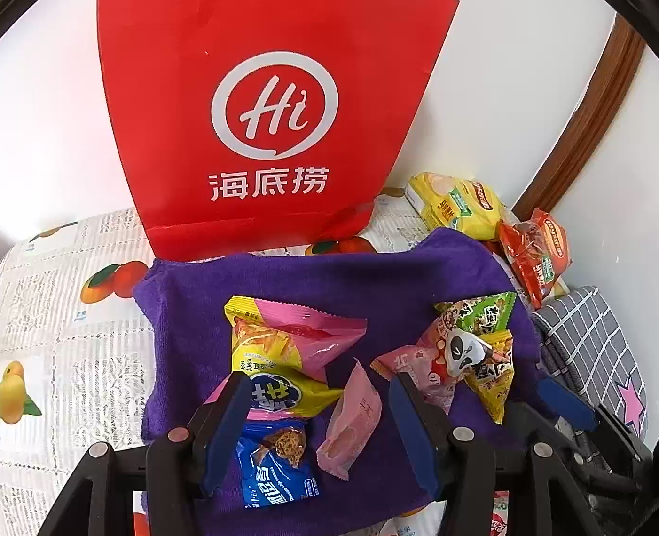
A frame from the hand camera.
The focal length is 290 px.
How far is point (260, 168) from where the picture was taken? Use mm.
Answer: 205mm.
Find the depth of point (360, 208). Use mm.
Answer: 281mm.
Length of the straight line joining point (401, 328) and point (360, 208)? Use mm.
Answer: 122mm.
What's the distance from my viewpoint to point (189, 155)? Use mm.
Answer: 175mm.
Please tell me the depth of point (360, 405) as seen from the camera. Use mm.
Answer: 162mm.
